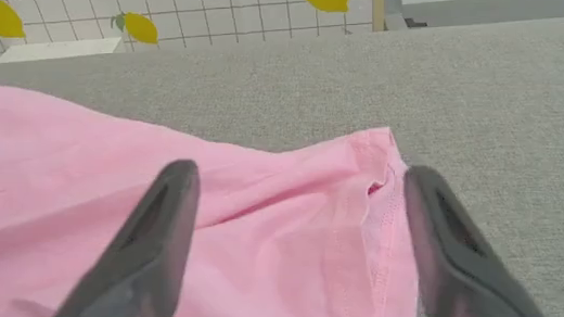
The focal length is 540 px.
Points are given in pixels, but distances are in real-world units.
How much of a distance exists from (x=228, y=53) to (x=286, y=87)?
0.079 metres

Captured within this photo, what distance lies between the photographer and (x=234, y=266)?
0.746 feet

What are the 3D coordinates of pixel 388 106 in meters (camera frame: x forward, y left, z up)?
(0.327, -0.066, 0.032)

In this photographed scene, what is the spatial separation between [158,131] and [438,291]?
21.0 cm

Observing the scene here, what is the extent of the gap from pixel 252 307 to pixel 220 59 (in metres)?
0.242

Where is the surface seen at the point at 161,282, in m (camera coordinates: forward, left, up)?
(0.085, 0.019, -0.019)

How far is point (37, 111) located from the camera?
280 mm

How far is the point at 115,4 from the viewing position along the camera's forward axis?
928 millimetres

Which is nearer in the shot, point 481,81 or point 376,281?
point 376,281

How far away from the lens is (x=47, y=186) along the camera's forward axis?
0.252 metres

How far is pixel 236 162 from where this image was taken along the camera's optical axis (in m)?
0.265

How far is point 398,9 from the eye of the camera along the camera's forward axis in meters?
1.055

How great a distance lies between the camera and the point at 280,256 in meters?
0.232

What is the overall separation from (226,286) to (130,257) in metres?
0.142

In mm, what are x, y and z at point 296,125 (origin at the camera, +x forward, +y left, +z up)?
(322, -9, 20)

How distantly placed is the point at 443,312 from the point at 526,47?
0.343 metres

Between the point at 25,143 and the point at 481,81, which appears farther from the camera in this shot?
the point at 481,81

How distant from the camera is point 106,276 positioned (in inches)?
3.15

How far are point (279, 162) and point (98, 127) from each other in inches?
3.74

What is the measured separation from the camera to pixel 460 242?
9.0 cm

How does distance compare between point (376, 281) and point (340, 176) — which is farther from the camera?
point (340, 176)

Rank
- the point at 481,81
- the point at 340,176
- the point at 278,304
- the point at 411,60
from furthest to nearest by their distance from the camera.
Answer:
the point at 411,60 > the point at 481,81 > the point at 340,176 > the point at 278,304

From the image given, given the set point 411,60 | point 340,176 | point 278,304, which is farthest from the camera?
point 411,60
